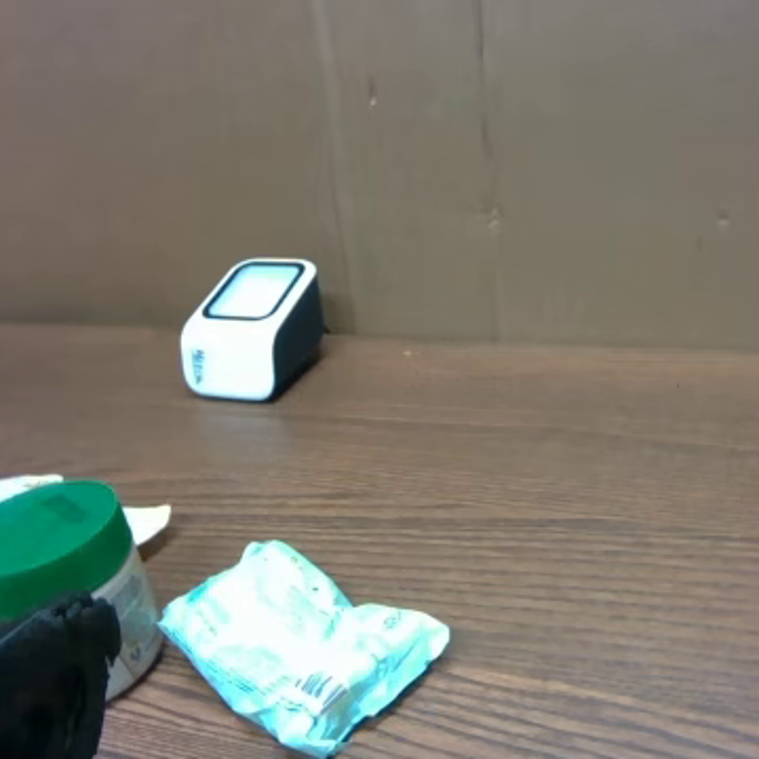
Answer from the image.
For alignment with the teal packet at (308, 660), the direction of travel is left.
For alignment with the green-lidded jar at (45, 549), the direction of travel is left.
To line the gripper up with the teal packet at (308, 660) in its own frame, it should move 2.7 inches left and 6.4 inches down.
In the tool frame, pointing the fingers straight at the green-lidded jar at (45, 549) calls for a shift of 6.8 inches left and 4.3 inches down.
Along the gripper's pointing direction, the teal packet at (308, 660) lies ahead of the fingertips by 5.6 inches.
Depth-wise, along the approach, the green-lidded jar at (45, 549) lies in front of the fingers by 5.9 inches.
